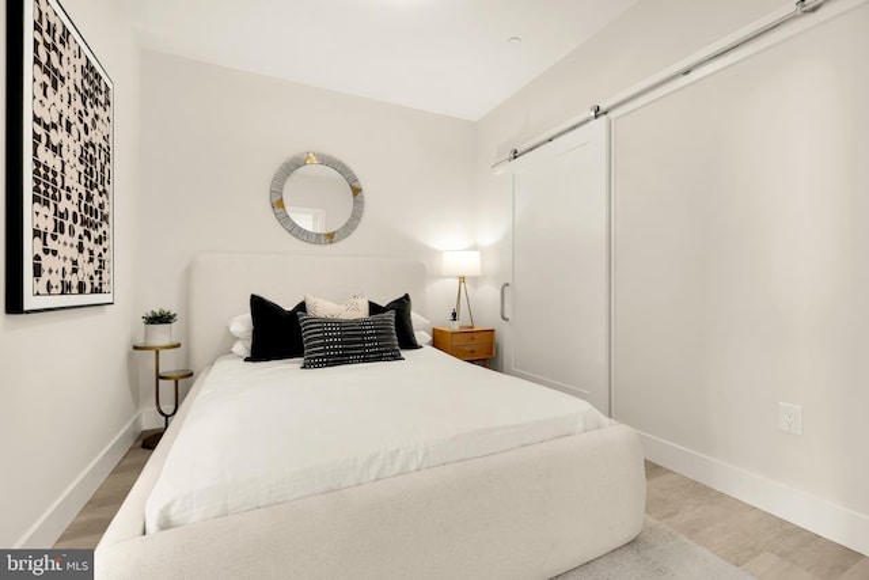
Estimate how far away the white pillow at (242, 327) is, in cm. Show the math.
Edge pixels: (242, 313), (242, 339)
Real span ~ 16.6 cm
Span in pixels = 339 - 313 = 26 px
Focal length ~ 410 px
Distance from the camera = focal length * real span / span in pixels = 410 * 16.6 / 26 = 261.8 cm
